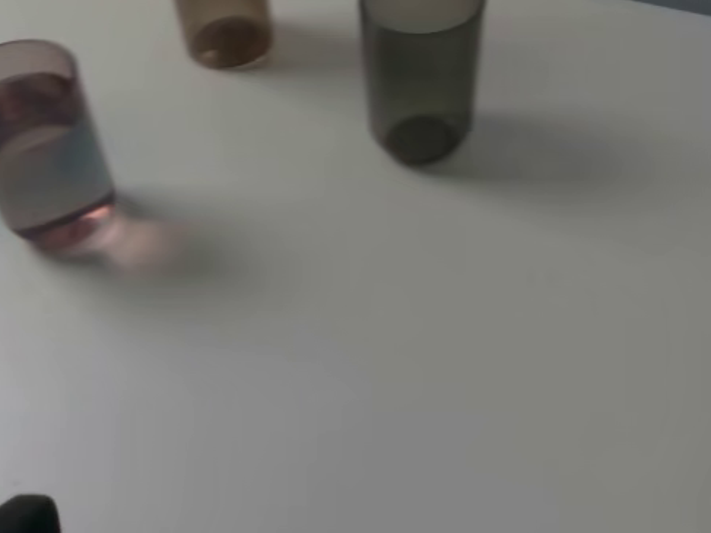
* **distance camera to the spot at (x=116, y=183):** 561 mm
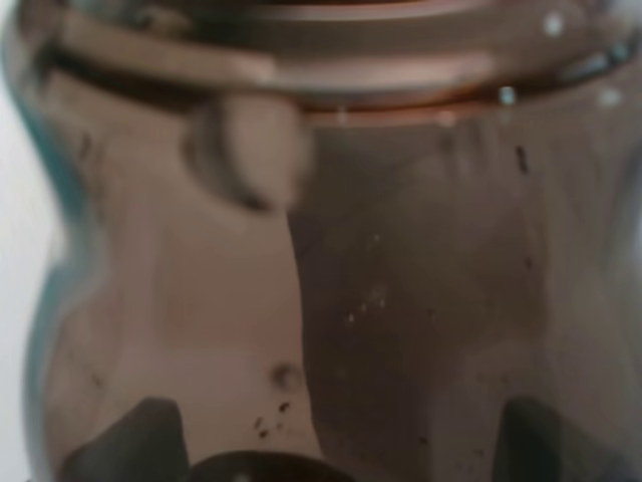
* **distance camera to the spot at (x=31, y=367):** 282 mm
